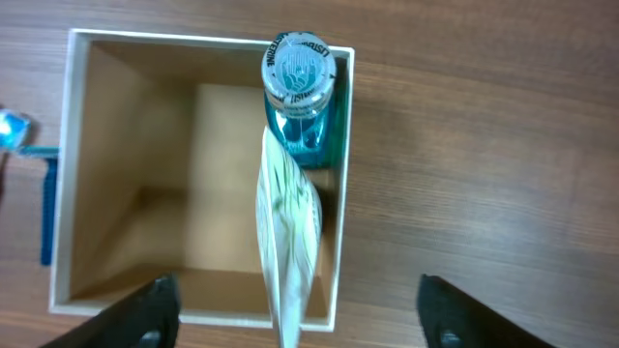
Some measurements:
In this photo, of pixel (53,175) and pixel (221,319), the one closer to the camera is pixel (221,319).
The camera is separated from pixel (475,176) by 309 mm.
In the real scene, pixel (221,319) and pixel (475,176) are separated by 264 mm, point to point.
The scene depth at pixel (448,255) is 309 mm.
